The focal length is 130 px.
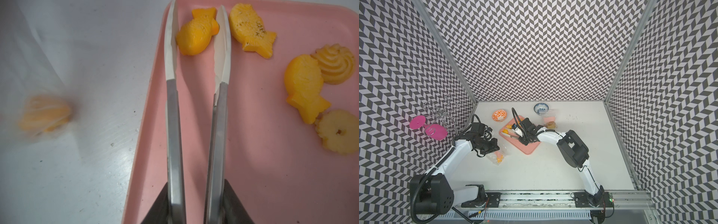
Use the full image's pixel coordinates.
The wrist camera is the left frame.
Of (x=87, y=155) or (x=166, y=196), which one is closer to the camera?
(x=166, y=196)

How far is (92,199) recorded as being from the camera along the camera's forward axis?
0.415ft

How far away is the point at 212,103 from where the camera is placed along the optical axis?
13.5cm

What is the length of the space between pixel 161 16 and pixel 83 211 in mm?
223

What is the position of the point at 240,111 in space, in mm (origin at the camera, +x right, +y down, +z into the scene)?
(55, -6, 133)

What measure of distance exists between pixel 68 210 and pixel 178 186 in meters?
0.132

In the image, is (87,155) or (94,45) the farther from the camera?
(94,45)

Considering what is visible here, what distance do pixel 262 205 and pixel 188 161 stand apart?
0.252 feet

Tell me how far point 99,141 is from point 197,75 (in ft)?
0.416

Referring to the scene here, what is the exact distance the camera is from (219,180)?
0.080m

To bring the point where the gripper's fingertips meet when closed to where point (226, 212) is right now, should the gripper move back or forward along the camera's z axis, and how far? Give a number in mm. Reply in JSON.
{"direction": "back", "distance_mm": 26}

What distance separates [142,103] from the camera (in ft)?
0.465

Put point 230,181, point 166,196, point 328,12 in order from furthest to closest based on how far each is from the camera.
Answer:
point 328,12 > point 230,181 > point 166,196

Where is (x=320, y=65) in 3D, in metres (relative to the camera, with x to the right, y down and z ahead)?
(0.138, -0.051, 0.132)

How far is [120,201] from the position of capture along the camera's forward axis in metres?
0.125

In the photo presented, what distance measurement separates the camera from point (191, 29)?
0.133m

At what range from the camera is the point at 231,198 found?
73 mm

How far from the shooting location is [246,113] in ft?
0.434

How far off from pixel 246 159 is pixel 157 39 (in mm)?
164

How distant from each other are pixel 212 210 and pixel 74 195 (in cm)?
14.4

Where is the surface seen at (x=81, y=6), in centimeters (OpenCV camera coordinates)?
(-14.4, -13.9, 17.0)

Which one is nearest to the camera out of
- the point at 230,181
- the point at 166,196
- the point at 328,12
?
the point at 166,196

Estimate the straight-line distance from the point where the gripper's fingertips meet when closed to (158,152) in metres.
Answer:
0.049

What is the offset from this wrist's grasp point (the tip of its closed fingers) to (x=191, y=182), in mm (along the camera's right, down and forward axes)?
(2, 9, 26)

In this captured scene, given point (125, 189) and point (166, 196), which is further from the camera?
point (125, 189)

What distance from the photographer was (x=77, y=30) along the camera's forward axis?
0.163 meters

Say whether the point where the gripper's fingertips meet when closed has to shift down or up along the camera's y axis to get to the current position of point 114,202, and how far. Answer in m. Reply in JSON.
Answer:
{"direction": "down", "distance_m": 0.029}
